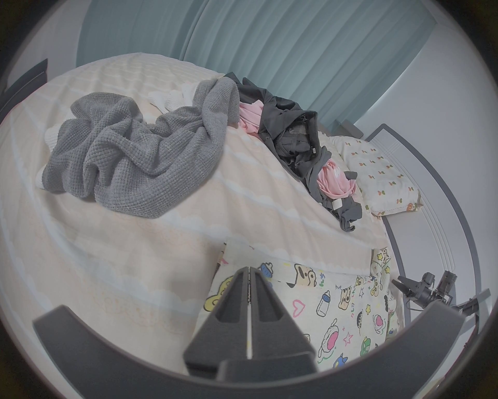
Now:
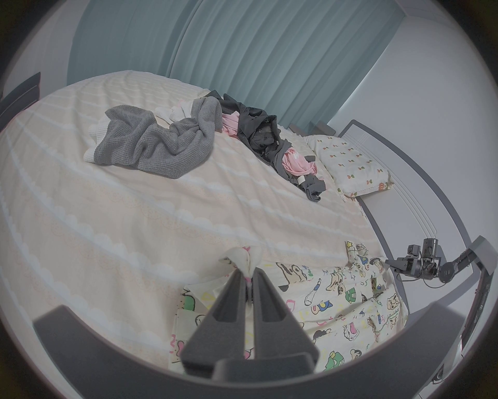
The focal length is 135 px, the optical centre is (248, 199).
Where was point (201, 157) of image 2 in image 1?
[198, 179]
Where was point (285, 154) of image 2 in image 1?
[323, 168]
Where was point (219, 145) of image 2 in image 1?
[233, 148]
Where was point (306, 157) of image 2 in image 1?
[346, 173]
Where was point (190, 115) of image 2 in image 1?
[191, 103]
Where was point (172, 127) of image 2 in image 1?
[159, 121]
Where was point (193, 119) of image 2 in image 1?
[194, 109]
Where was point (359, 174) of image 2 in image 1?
[389, 191]
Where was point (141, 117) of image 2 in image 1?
[109, 110]
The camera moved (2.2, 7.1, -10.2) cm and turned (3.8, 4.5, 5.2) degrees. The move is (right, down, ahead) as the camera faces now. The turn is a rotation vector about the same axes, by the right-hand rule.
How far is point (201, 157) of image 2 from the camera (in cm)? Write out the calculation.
Same point in image 1: (198, 179)
Lens distortion: small
With the camera's turn undone = (198, 179) rotated by (-3.8, -4.5, -5.2) degrees = (185, 193)
Shift in y = 193 - 157 = 36 px
Pixels from centre = 193 - 199 = -6 px
Depth = (focal length * move down - pixels from centre * move ahead) / shift = (135 * 7.1 - (-6) * (-10.2)) / 36 = (958.5 - 61.2) / 36 = 897.3 / 36 = 24.9 cm
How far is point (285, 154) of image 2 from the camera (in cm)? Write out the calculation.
Same point in image 1: (323, 168)
Lens distortion: too large to triangulate
Depth by eye ~ 38.1 cm
